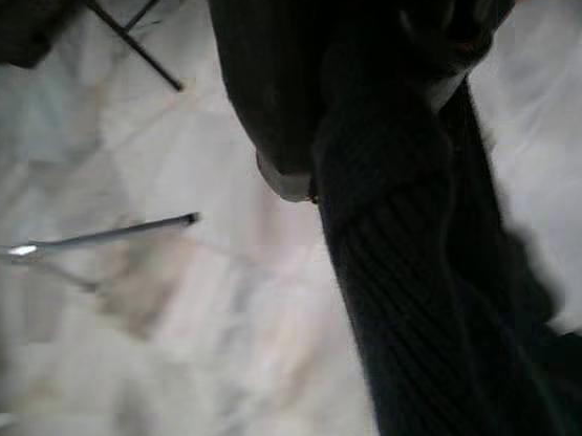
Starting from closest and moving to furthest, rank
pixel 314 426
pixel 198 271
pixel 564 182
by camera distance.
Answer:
pixel 564 182 < pixel 314 426 < pixel 198 271

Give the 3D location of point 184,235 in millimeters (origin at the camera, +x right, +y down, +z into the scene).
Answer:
(-255, 42, 1000)

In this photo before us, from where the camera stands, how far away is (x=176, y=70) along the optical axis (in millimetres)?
1060

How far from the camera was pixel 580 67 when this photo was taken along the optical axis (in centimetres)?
66.8

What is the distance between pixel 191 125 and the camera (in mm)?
1018

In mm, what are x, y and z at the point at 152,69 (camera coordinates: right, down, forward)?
(-358, -384, 1101)

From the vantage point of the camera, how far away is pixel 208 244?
0.967 metres

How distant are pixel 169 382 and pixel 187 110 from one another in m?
0.652

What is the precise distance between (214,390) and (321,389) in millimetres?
255

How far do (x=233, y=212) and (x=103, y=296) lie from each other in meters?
0.464

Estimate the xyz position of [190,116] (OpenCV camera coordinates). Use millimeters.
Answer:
(-243, -243, 1022)

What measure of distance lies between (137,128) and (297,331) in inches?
26.49

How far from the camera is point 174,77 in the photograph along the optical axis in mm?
1060

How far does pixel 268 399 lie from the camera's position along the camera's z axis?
0.865 metres

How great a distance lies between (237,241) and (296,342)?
25.4 centimetres

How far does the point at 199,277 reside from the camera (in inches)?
38.13

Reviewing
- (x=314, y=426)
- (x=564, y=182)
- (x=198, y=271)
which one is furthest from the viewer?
(x=198, y=271)

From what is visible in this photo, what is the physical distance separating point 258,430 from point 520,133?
2.521 ft

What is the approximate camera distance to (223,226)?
952mm

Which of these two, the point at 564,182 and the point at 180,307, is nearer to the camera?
the point at 564,182

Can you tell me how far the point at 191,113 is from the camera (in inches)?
40.19

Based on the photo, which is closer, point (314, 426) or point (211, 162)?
point (314, 426)

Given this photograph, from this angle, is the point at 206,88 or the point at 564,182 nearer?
the point at 564,182
